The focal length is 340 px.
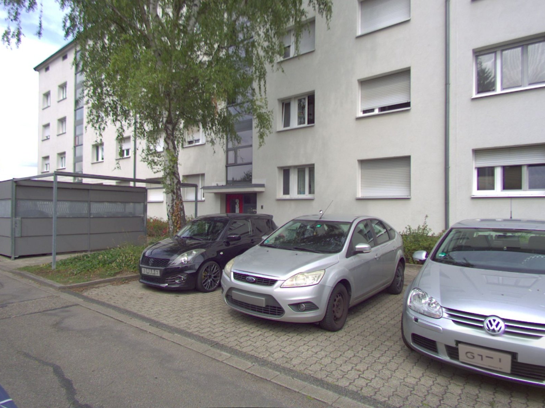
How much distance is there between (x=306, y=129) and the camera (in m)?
13.2

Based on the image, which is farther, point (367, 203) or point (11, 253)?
point (367, 203)

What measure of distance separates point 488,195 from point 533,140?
1645 mm

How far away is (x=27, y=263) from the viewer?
9.03 metres

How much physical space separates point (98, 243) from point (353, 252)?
378 inches

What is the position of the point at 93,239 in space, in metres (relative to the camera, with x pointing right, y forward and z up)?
(-6.12, 11.20, -1.17)

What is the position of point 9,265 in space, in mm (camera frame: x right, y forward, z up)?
(-7022, 8586, -1605)

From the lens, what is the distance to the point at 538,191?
9480mm

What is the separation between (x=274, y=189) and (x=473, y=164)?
6903mm

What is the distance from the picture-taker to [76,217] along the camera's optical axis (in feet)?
35.4

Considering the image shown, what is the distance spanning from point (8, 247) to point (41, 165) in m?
24.0

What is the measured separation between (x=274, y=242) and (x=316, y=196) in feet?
24.0

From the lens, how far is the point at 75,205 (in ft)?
35.4

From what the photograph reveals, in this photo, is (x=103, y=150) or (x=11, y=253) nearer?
(x=11, y=253)

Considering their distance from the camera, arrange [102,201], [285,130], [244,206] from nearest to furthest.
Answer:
[102,201], [285,130], [244,206]

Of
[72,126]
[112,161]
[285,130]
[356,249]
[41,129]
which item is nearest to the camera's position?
[356,249]

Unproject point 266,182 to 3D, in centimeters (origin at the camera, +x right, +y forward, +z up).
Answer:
(-29, 1428, 89)

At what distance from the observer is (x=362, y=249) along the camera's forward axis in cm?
495

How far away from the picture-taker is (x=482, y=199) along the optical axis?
992cm

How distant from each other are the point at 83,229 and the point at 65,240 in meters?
0.63

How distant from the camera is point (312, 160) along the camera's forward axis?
13009mm

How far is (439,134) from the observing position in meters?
10.6

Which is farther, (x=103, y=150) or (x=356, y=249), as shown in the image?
(x=103, y=150)
